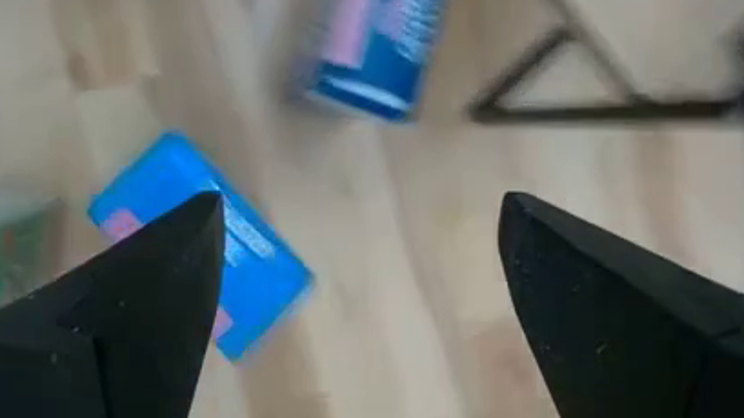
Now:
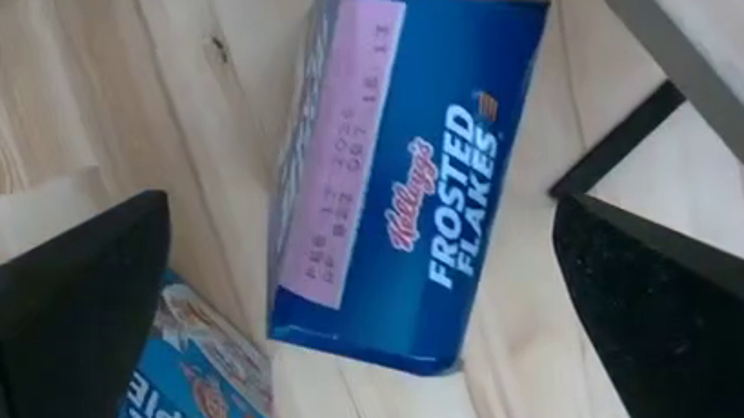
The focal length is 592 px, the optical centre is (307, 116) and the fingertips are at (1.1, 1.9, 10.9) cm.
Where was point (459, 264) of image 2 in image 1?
[412, 48]
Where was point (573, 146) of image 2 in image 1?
[480, 75]
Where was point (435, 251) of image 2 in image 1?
[402, 39]
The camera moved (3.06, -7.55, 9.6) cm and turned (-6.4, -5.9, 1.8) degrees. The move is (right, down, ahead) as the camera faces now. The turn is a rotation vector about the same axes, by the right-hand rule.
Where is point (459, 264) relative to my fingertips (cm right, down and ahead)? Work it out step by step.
Same point in image 1: (412, 48)
Lens distortion: small
Corrected for the turn = (412, 48) rotated by (6.4, 5.9, -1.8) degrees = (476, -27)
Parallax in y = -27 - 264 = -291 px
Pixels from centre = -27 - 116 = -143 px
Depth = (focal length · move down - pixels from centre · move ahead) / parallax = (592 · (-7.55) - (-143) · 9.6) / (-291) = (-4469.6 - (-1372.8)) / (-291) = -3096.8 / (-291) = 10.6 cm
Right of the camera = (x - centre x) · depth / focal length = (459 - 307) · 10.6 / 592 = 2.7 cm
Down from the camera = (y - centre y) · depth / focal length = (264 - 116) · 10.6 / 592 = 2.6 cm
Offset = (right, down, depth) - fingertips = (2.7, 2.6, 10.6) - (1.1, 1.9, 10.9) = (1.6, 0.7, -0.3) cm
Between the fingers? yes
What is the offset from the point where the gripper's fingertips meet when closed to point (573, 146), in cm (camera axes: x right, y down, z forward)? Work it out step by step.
Same point in image 1: (480, 75)
Lens distortion: small
Corrected for the turn = (480, 75) rotated by (6.4, 5.9, -1.8) degrees = (549, -2)
Parallax in y = -2 - 146 = -148 px
Pixels from centre = -2 - 116 = -118 px
Depth = (focal length · move down - pixels from centre · move ahead) / parallax = (592 · (-7.55) - (-118) · 9.6) / (-148) = (-4469.6 - (-1132.8)) / (-148) = -3336.8 / (-148) = 22.5 cm
Right of the camera = (x - centre x) · depth / focal length = (573 - 307) · 22.5 / 592 = 10.1 cm
Down from the camera = (y - centre y) · depth / focal length = (146 - 116) · 22.5 / 592 = 1.1 cm
Offset = (right, down, depth) - fingertips = (10.1, 1.1, 22.5) - (1.1, 1.9, 10.9) = (9.0, -0.8, 11.6) cm
Between the fingers? no
